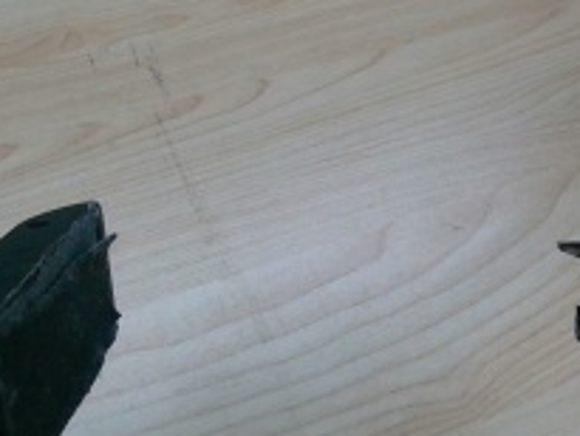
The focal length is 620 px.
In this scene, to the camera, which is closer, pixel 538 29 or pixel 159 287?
pixel 159 287

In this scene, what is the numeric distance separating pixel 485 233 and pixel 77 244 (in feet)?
0.652

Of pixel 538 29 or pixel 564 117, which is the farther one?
pixel 538 29

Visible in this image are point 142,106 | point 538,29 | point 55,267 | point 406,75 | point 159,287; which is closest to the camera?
point 55,267

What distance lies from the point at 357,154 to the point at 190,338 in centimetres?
11.3

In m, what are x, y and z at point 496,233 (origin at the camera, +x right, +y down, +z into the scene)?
(0.088, 0.007, 0.258)

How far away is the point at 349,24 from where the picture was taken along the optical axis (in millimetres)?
329

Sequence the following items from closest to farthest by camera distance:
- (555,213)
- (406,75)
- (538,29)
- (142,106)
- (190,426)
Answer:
(190,426) < (555,213) < (142,106) < (406,75) < (538,29)

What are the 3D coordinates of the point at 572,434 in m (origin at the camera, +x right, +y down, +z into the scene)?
(0.101, 0.077, 0.210)

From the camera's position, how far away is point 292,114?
0.953 feet

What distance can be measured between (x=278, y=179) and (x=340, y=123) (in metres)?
0.045

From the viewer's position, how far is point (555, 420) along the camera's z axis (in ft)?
0.699

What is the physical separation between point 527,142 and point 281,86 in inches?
4.72

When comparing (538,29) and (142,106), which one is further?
(538,29)

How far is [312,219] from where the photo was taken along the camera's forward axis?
0.846 feet

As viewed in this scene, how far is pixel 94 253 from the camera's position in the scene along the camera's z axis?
0.100m

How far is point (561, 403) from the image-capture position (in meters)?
0.217

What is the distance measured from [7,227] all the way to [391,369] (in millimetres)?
161

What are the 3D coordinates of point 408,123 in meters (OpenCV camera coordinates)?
(0.056, -0.044, 0.291)

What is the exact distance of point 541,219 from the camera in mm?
263

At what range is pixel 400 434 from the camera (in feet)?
0.683

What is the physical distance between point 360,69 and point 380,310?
133 millimetres

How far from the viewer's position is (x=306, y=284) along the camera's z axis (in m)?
0.240
